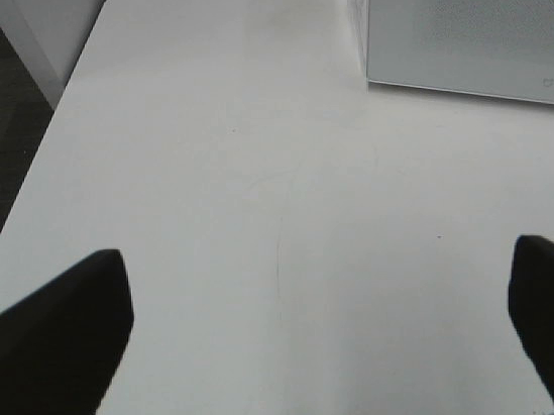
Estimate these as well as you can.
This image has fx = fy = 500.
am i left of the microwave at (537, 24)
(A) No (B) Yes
B
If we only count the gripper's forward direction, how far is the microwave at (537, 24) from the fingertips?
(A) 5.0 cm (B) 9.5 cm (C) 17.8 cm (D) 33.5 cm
D
